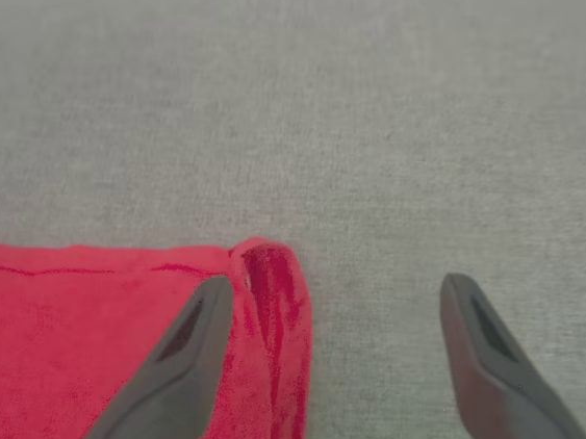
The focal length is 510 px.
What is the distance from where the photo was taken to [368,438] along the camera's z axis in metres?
0.171

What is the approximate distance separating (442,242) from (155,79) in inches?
6.34

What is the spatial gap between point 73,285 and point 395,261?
0.123 m

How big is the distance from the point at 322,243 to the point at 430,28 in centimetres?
14.5

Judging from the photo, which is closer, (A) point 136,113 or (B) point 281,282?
(B) point 281,282

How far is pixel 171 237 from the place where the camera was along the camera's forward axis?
21.1 centimetres

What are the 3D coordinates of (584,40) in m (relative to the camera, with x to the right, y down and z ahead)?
(0.156, -0.096, 0.263)

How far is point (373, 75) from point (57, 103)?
15.4 cm

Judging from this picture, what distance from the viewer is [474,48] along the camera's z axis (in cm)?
26.2

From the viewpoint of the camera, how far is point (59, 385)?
0.184 metres

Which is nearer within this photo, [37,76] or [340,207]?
[340,207]

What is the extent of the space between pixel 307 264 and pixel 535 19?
19.5 cm

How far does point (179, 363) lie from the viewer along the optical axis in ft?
0.287

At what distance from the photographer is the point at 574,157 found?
0.726 ft

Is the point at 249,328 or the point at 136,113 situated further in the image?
the point at 136,113

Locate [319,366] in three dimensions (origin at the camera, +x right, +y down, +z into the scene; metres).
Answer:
(0.009, 0.052, 0.183)

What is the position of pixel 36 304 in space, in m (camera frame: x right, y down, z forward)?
(-0.095, 0.032, 0.199)

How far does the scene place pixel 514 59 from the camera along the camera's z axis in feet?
0.840

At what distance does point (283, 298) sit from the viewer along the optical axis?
190 mm

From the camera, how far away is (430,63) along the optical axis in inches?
10.08

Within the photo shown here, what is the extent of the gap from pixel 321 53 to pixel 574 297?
16.5 cm
